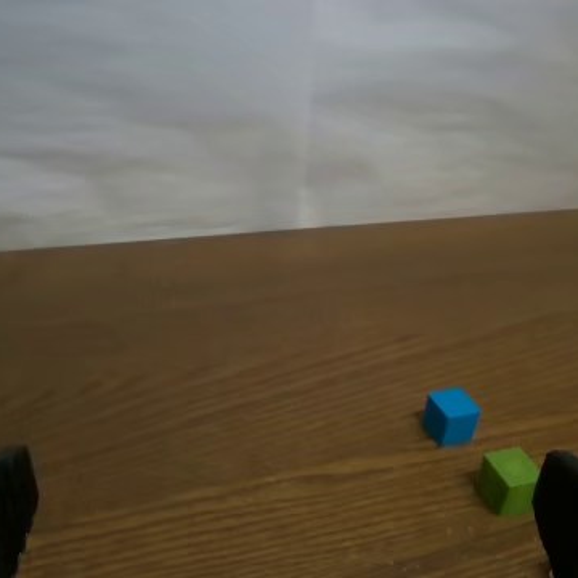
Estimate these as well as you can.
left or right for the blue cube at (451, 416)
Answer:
Right
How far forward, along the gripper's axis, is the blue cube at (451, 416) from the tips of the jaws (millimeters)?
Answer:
206mm
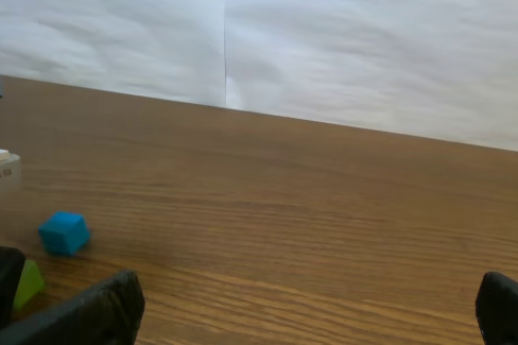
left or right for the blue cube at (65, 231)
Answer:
Left
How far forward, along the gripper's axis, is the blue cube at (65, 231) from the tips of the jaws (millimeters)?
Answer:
175mm
